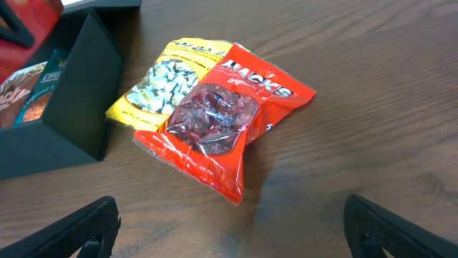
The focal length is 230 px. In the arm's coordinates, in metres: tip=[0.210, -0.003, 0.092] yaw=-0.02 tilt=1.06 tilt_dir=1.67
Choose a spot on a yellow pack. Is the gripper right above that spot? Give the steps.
Yellow pack: at (142, 110)
Where the gripper would land: (253, 250)
Offset right in the picture: about -0.112 m
Offset up in the picture: about 0.137 m
Picture right, in the arm's axes = (cos(yaw), sin(yaw)) = (cos(-0.02), sin(-0.02)) = (1.000, -0.020)
Picture up, in the arm's axes = (-sin(yaw), cos(yaw)) = (0.020, 1.000)
Move = offset right * picture right + offset up * picture up = -0.112 * (1.000, -0.020) + 0.137 * (0.020, 1.000) = (-0.109, 0.139) m
New position = tip + move = (0.210, -0.003) + (-0.109, 0.139) = (0.101, 0.136) m
Length of the move = sqrt((-0.109)^2 + 0.139^2) = 0.177 m
Lined up (within 0.02 m)? 0.177 >= 0.02, so no
